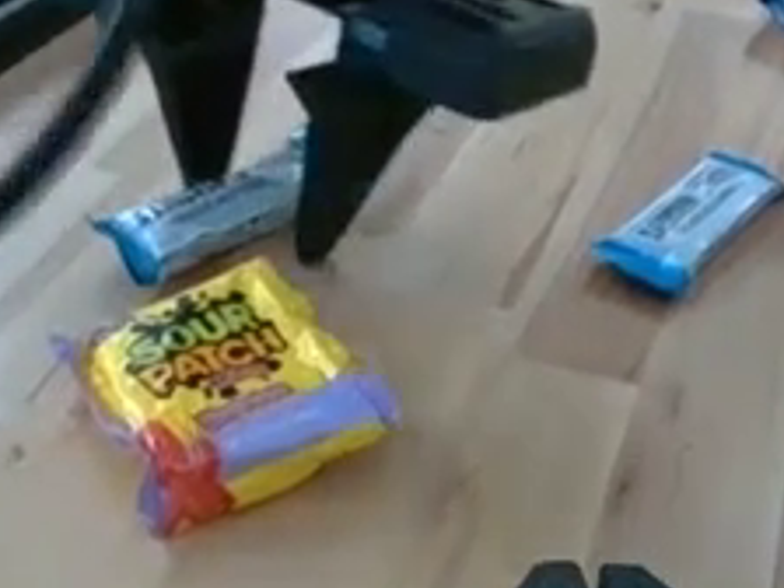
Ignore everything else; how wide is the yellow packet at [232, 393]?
approximately 59 mm
